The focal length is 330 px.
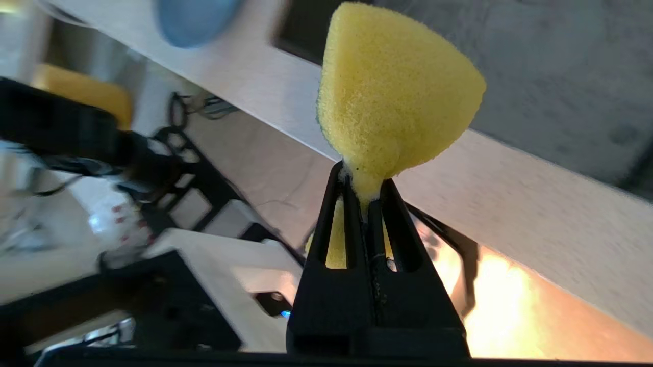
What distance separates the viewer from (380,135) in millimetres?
103

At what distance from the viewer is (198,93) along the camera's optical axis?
1914 mm

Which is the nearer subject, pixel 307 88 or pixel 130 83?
pixel 307 88

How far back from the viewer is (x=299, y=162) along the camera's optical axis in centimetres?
154.5

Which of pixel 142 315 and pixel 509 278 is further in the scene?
pixel 509 278

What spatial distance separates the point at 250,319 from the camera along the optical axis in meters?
0.25

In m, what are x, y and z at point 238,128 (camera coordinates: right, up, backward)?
(-0.461, 0.301, -1.753)

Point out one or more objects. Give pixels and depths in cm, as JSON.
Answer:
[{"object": "yellow sponge", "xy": [393, 96], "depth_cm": 10.3}]

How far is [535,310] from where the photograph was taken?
1.09 m

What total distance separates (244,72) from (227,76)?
0.04 metres

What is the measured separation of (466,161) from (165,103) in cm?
210.0

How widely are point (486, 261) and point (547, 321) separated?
0.26 m

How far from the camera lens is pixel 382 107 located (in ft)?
0.34

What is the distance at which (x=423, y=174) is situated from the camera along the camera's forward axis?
1.210ft

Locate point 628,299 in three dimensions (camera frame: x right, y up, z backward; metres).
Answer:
(0.264, -0.100, -0.281)

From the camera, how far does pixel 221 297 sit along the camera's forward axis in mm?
245

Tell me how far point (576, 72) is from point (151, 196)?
68.7 cm

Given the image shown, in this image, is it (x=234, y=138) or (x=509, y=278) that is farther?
(x=234, y=138)
